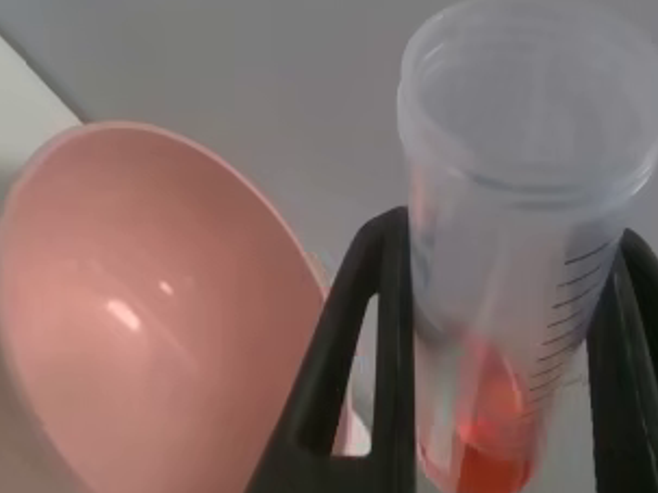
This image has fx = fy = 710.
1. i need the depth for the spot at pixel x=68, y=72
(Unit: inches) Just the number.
12.9
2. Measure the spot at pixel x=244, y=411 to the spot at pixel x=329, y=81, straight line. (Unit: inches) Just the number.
5.6
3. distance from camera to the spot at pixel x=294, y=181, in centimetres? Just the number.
34.0
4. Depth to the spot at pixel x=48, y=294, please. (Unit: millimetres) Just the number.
265
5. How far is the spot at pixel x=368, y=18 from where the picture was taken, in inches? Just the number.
11.4
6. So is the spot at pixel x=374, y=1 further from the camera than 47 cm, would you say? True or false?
False.
